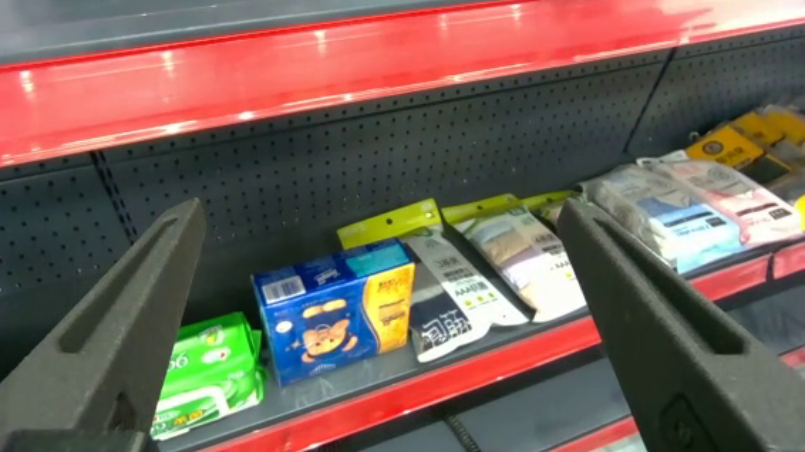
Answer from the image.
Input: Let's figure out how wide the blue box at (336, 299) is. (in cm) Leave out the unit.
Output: 15.9
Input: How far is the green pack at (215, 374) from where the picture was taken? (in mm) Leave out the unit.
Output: 444
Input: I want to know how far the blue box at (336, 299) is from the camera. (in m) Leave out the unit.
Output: 0.464
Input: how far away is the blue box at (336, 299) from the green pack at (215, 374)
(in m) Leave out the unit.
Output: 0.137
